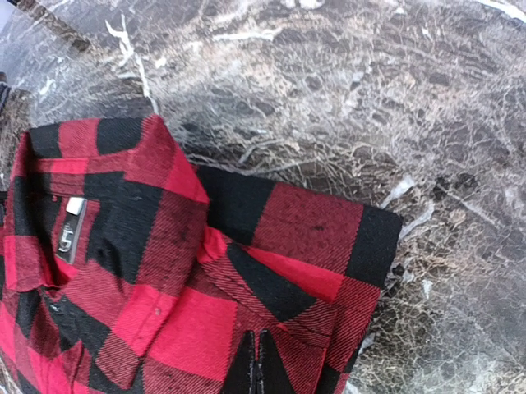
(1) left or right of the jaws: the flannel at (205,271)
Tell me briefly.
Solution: Hmm, left.
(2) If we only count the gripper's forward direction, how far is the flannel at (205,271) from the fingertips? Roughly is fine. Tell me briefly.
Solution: Around 0.03 m forward.
